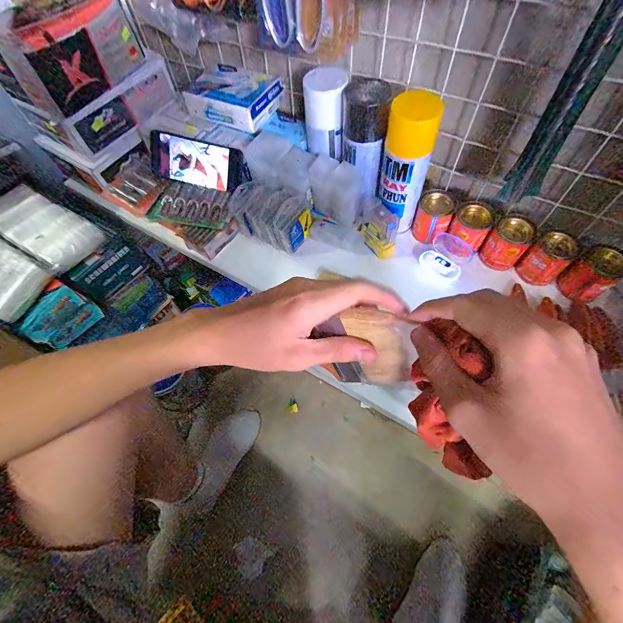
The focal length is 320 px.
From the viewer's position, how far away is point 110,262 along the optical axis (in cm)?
55.8

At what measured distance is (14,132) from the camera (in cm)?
59.2

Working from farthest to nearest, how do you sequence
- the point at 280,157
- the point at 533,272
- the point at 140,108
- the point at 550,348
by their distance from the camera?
the point at 140,108 > the point at 280,157 > the point at 533,272 > the point at 550,348

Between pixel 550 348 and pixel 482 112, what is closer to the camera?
pixel 550 348

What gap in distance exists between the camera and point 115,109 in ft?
1.85

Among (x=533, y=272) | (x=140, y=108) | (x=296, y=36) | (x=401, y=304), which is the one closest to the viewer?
(x=401, y=304)

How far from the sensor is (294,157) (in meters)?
0.52

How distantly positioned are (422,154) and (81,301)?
0.56 metres

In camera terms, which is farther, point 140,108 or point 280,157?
point 140,108

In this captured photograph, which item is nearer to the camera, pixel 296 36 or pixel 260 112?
pixel 296 36

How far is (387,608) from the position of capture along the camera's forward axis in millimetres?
584

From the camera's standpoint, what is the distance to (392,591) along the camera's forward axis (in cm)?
60.1

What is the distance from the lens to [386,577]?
61.6 cm

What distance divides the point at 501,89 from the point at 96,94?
0.61 m

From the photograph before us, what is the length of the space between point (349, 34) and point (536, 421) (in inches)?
20.08

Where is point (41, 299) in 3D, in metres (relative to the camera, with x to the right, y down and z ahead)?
(-0.414, -0.018, 0.496)

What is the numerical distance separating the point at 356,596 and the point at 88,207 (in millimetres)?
899

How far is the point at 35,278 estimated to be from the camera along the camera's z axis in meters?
0.49

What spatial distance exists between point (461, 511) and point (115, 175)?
36.72 inches

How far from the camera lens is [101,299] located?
57.3 cm

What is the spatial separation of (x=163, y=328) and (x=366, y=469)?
628mm

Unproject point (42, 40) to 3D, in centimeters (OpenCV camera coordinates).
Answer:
(-37.2, -37.5, 44.8)

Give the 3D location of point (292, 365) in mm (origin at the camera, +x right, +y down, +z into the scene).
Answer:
(-15, 42, 251)
